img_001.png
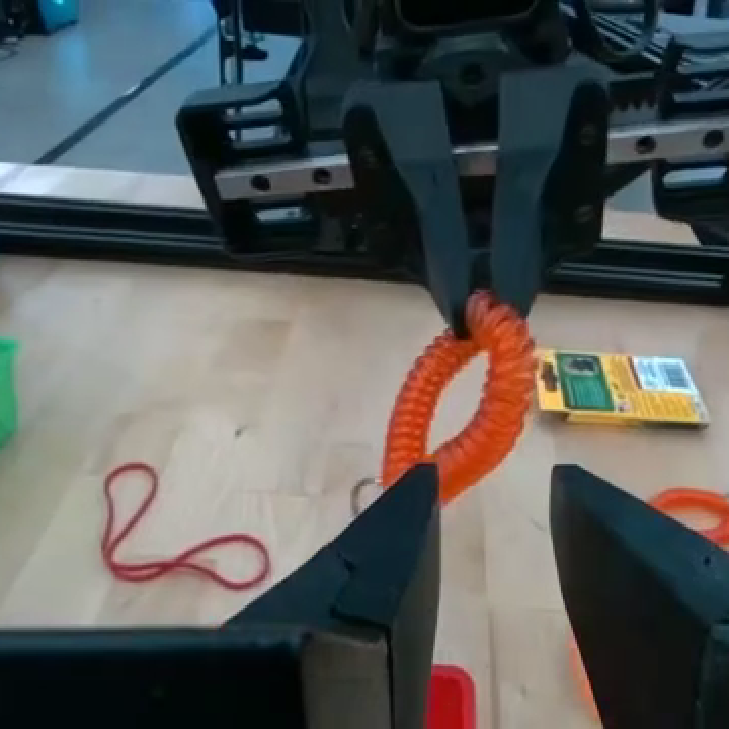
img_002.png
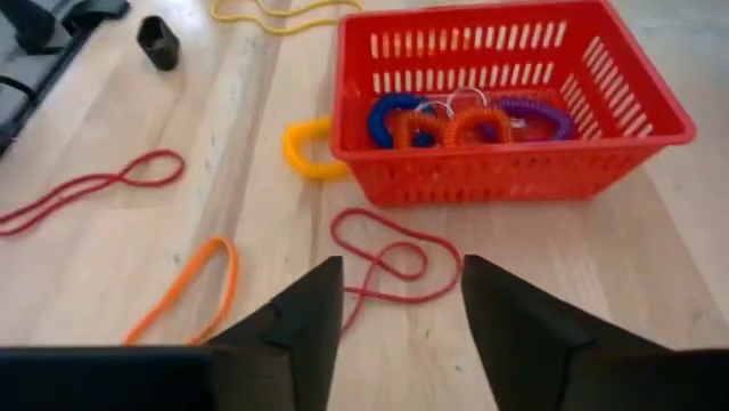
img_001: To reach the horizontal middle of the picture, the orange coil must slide left.
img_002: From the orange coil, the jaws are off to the left as seen in the photo.
